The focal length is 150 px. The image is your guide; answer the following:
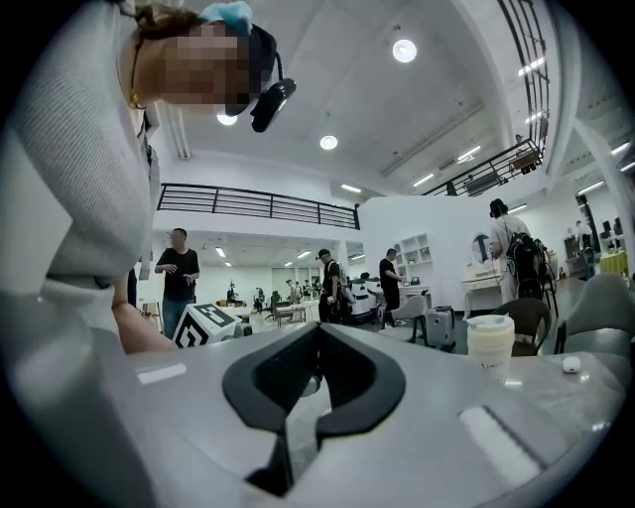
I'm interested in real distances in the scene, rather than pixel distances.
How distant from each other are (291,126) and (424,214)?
4689 mm

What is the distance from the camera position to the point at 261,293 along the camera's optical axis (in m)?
6.205

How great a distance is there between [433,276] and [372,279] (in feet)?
5.034

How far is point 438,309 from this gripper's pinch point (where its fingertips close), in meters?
2.050

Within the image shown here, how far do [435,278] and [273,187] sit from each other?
15.686 feet

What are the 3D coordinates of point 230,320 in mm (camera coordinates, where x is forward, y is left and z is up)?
(183, 128, -99)

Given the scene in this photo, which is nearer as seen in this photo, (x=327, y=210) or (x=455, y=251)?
(x=455, y=251)

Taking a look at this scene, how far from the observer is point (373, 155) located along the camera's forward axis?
526.1 cm

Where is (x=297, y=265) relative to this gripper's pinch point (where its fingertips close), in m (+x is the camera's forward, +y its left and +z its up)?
(6.705, 1.076, -0.602)

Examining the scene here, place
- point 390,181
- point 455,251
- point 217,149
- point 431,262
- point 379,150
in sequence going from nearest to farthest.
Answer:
point 455,251, point 431,262, point 217,149, point 379,150, point 390,181

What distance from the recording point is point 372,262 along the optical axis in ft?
14.336

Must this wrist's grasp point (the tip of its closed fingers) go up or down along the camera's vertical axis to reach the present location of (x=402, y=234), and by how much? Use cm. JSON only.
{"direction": "up", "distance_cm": 46.7}

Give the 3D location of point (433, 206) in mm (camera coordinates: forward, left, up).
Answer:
(2801, -2486, 982)

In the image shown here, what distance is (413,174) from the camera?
6026mm

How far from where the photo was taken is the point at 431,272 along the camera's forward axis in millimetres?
2757

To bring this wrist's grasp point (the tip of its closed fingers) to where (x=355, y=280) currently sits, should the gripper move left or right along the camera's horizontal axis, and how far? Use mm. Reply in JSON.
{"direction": "right", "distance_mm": 866}

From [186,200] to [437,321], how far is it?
17.816 ft

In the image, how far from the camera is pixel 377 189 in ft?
20.506

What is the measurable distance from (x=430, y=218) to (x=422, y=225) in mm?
238

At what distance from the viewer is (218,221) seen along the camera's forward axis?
10.446 feet

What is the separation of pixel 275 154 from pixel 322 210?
2.497 meters

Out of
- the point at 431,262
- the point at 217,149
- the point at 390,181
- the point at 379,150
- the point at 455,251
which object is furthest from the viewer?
the point at 390,181

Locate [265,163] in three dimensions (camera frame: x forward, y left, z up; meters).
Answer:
(4.279, 1.785, 2.841)

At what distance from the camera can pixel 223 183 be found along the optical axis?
11.503 feet

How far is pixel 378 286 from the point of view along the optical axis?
152.08 inches

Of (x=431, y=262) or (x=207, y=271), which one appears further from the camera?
(x=207, y=271)
